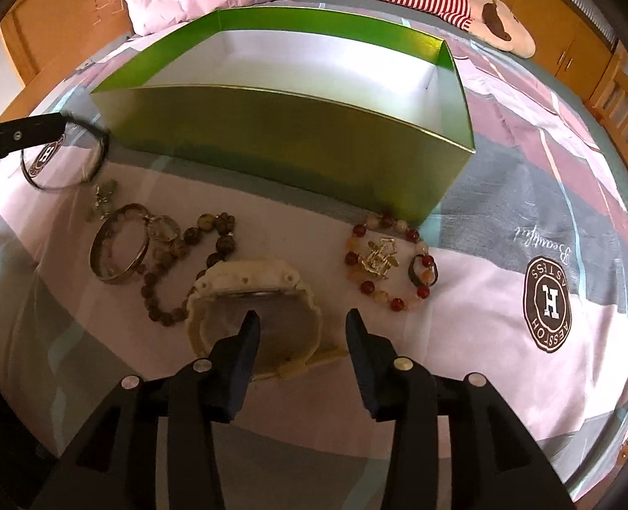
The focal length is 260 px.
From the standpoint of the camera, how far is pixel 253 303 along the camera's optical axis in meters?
0.12

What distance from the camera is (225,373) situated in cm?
7.2

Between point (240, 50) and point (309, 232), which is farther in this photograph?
point (240, 50)

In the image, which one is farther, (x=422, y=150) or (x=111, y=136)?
(x=111, y=136)

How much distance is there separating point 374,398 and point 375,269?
8.4 cm

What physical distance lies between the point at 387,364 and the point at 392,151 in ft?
0.31

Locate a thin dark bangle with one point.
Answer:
(65, 156)

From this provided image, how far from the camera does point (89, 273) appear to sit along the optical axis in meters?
0.13

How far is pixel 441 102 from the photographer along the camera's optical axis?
163 mm

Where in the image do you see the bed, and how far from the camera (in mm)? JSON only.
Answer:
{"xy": [495, 314], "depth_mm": 137}

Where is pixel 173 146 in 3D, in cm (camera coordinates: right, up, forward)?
(-10.5, 8.2, 15.9)

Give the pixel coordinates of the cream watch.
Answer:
(250, 297)

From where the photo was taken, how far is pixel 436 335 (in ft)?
0.43

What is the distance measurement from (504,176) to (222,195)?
24.6 cm

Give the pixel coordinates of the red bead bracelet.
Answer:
(391, 260)

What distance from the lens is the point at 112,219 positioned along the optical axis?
148 millimetres

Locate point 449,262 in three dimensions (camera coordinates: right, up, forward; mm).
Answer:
(87, -5, 149)

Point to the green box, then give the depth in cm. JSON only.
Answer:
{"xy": [292, 144], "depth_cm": 12.9}

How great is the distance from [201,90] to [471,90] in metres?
0.35

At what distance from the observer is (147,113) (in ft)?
0.42

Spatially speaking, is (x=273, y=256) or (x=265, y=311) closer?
(x=265, y=311)

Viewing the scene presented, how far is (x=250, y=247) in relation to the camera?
14.7 cm
